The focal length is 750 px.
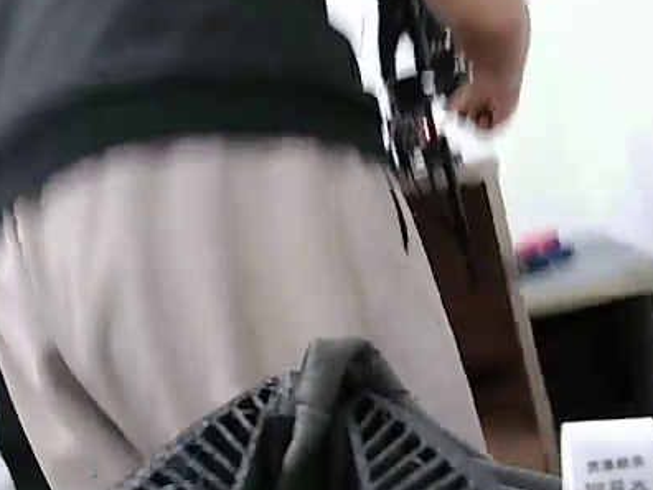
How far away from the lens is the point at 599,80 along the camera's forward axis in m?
1.204

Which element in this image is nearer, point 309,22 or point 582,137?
point 309,22

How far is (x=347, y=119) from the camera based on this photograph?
0.459 m

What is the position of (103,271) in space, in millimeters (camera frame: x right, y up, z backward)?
(-121, -14, -411)

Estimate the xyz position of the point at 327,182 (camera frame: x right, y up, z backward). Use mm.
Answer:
(1, 36, -436)

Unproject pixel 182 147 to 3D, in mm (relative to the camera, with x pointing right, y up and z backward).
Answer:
(-79, 53, -416)

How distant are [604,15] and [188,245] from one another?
96.7cm

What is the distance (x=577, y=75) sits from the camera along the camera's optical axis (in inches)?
49.18

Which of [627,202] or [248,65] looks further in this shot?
[627,202]

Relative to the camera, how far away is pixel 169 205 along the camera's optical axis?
410mm

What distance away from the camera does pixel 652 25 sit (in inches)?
42.05

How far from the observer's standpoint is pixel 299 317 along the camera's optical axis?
1.350 ft

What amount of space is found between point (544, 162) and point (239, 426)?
1368 millimetres

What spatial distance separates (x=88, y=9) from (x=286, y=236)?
173mm

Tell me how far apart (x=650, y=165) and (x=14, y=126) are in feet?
3.184

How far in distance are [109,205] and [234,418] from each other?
320 mm

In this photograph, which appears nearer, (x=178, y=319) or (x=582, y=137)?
(x=178, y=319)

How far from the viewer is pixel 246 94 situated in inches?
16.93

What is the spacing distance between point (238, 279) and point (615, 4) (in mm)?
943

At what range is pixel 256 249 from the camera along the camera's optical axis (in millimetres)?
415

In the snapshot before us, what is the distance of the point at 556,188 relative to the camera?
1.391m
